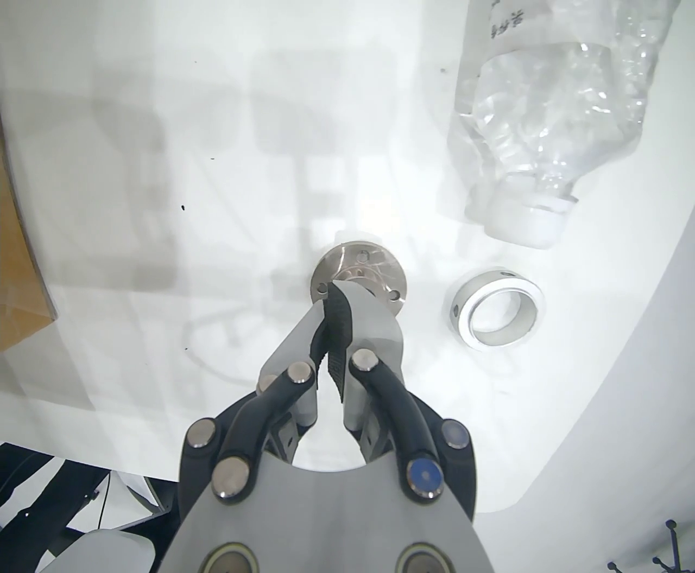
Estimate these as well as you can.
Looking through the camera, point (x=324, y=43) is about twelve centimetres away.
The vector from point (x=434, y=202) to the small metal flange at (x=374, y=270) has a length of five centimetres.
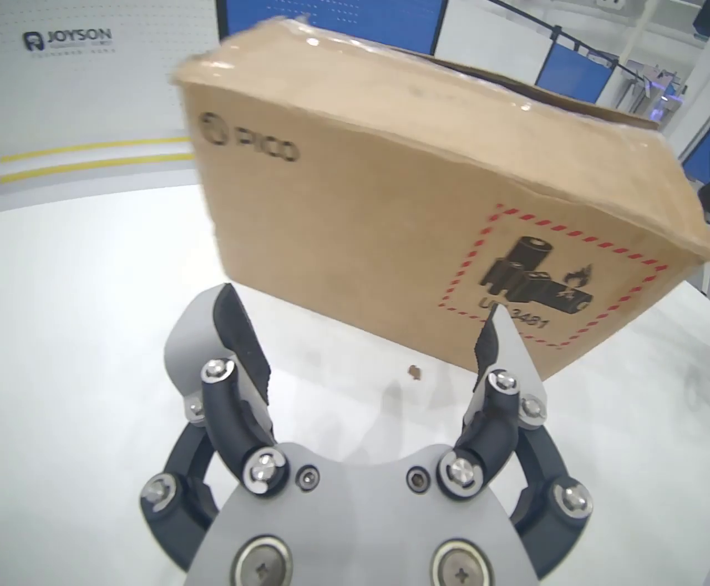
Looking through the camera, point (x=101, y=524) is about thirteen centimetres away.
The vector from point (x=507, y=260) to the red dashed hazard label at (x=549, y=300) has a length of four centimetres.
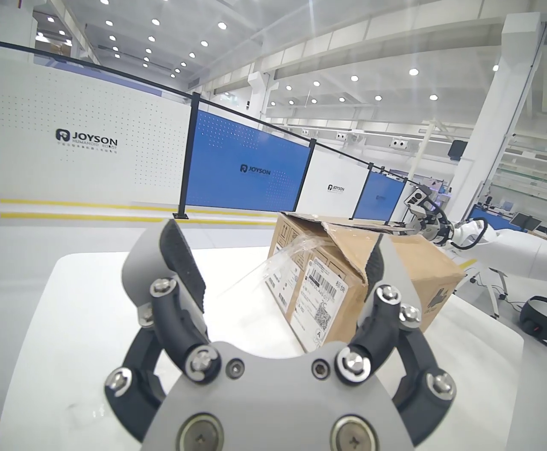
Looking through the camera, the box at (x=342, y=273) is about twenty-five centimetres away.
The vector from point (x=194, y=321) to the box at (x=342, y=273) has a length of twenty centimetres.
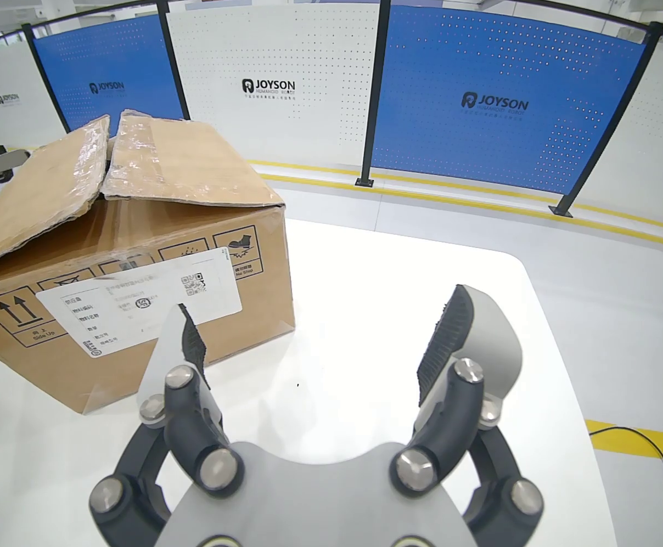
Looking through the camera, the white paper shipping label at (x=150, y=300) is about twenty centimetres away.
The vector from the white paper shipping label at (x=150, y=300) to point (x=424, y=268) has a length of thirty-five centimetres.
